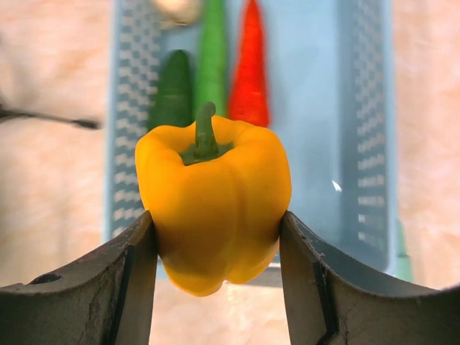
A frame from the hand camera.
- Moving straight from the camera at a steady speed, which of the yellow pepper at x=215, y=186 or the red pepper at x=248, y=104 would be reached sooner?
= the yellow pepper
- If the robot turns its camera a little to the right, does the blue basket at x=330, y=44 move toward the middle of the view?
= yes
- Would `dist(the red pepper at x=248, y=104) < dist(the yellow pepper at x=215, y=186)` evaluate to true, with dist measured from the camera?
= no
